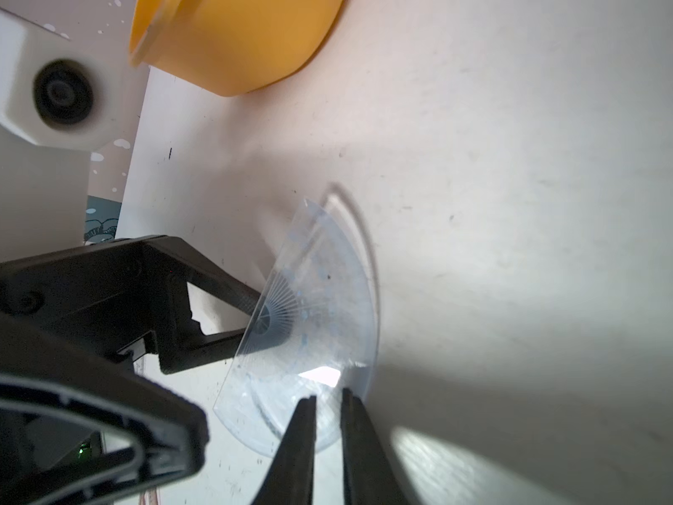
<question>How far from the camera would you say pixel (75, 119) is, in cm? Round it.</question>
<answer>9</answer>
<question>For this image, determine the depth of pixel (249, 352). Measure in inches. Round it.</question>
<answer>5</answer>
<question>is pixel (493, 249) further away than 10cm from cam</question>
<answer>Nope</answer>
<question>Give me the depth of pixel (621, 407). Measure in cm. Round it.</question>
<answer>6</answer>
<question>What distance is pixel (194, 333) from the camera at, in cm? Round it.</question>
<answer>13</answer>
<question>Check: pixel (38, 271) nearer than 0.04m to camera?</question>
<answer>Nope</answer>
